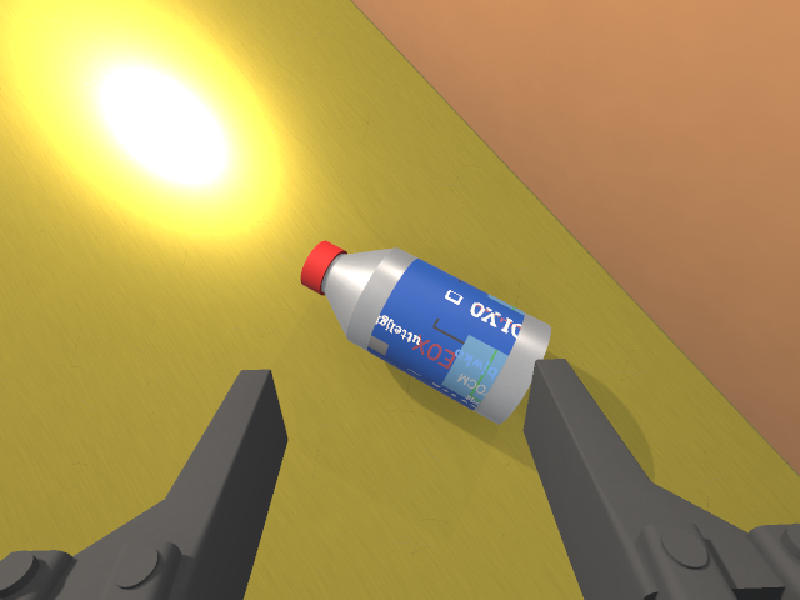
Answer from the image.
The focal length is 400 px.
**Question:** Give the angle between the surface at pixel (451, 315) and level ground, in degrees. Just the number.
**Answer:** 11

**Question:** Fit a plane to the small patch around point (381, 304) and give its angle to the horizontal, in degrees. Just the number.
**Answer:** 11

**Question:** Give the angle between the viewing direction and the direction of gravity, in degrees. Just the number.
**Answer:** 11

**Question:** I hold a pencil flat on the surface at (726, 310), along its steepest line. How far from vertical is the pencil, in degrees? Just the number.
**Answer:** 0

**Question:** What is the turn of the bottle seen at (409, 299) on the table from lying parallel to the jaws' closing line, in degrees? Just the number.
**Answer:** 31

